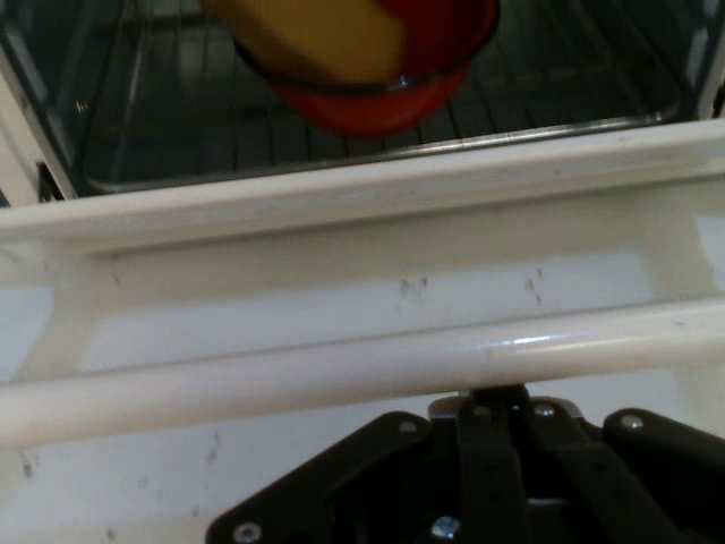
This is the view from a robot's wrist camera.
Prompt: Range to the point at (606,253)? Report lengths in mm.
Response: approximately 419 mm

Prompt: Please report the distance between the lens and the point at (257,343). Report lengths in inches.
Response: approximately 15.7 in

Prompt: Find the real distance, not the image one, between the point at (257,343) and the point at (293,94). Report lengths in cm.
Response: approximately 14.6 cm

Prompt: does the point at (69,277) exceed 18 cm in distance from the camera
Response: yes

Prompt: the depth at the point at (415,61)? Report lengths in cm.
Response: approximately 45.2 cm

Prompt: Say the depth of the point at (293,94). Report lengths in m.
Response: approximately 0.397 m

